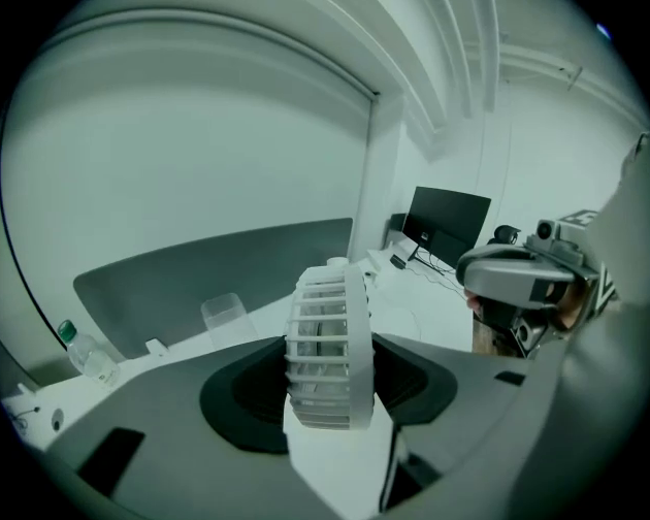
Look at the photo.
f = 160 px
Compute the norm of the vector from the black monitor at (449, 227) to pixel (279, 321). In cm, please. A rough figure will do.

Roughly 90 cm in a straight line.

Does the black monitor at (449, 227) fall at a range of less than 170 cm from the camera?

Yes.

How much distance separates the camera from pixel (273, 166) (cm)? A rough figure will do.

Maybe 55 cm.

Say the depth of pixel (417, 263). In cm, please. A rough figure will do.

That's 89 cm.

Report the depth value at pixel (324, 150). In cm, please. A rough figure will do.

Somewhere near 68 cm.

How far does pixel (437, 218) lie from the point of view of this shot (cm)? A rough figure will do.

The depth is 76 cm.

